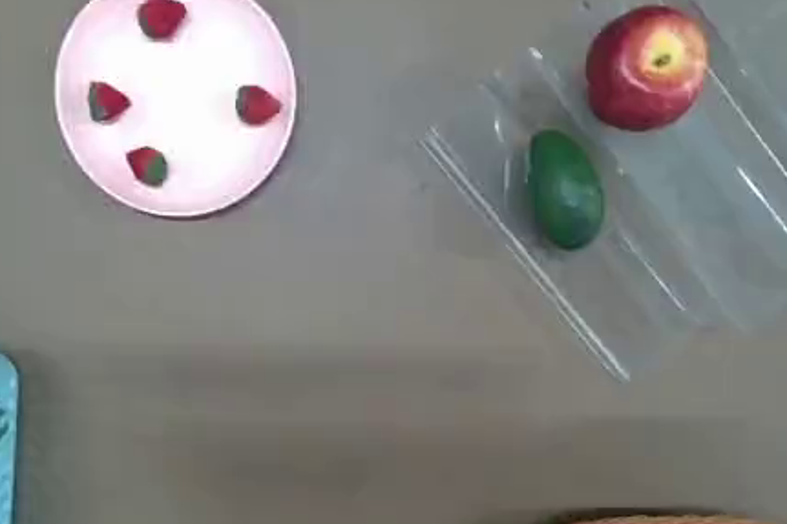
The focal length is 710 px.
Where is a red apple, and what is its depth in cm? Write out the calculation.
Location: (647, 57)
Opposite edges: (647, 6), (647, 128)
Size in pixels = 128 - 6 = 122 px
Actual size ≈ 7.8 cm
Distance from the camera = focal length · actual size / size in pixels = 710 · 7.8 / 122 = 45.4 cm
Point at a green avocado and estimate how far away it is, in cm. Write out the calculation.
Location: (566, 188)
Opposite edges: (566, 134), (566, 249)
Size in pixels = 249 - 134 = 115 px
Actual size ≈ 9.1 cm
Distance from the camera = focal length · actual size / size in pixels = 710 · 9.1 / 115 = 56.2 cm
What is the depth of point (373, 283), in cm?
64.0
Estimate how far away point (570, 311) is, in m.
0.650
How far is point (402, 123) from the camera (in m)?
0.617
